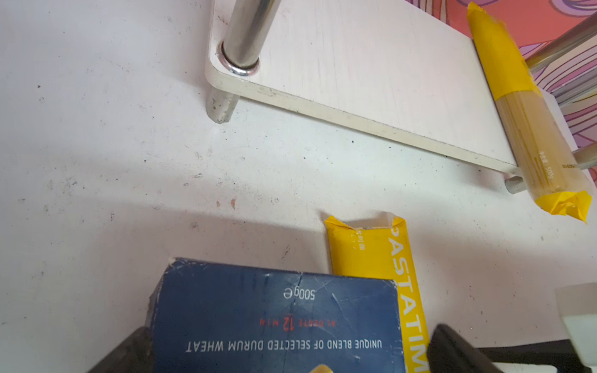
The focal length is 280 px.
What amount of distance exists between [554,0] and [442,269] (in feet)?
1.957

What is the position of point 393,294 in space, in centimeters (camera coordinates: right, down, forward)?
(5.9, 6.3, 17.6)

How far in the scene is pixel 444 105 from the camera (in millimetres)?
311

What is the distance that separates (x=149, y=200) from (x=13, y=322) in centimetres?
9.2

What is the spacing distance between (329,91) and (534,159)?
10.35 inches

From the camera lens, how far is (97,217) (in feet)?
0.591

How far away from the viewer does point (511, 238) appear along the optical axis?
404mm

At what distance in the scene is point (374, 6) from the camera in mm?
317

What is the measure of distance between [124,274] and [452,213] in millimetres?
358

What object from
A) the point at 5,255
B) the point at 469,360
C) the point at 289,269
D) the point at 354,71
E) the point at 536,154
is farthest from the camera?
the point at 536,154

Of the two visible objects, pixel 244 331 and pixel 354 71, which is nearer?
pixel 244 331

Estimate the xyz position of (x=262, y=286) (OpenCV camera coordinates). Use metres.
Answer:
(-0.019, 0.047, 0.141)

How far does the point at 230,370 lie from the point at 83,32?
257mm

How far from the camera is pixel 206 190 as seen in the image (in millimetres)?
221

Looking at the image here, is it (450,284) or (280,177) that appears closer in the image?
(280,177)

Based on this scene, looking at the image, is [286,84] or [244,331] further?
[286,84]

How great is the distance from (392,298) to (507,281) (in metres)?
0.283

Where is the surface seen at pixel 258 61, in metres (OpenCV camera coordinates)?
(-0.030, -0.087, 0.205)

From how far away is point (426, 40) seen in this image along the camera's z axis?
346 mm

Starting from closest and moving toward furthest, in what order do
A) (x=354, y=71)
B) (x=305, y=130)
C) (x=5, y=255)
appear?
(x=5, y=255), (x=354, y=71), (x=305, y=130)

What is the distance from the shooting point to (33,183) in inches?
6.69

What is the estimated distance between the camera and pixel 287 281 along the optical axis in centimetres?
14.8

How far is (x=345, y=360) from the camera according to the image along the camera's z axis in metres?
0.151
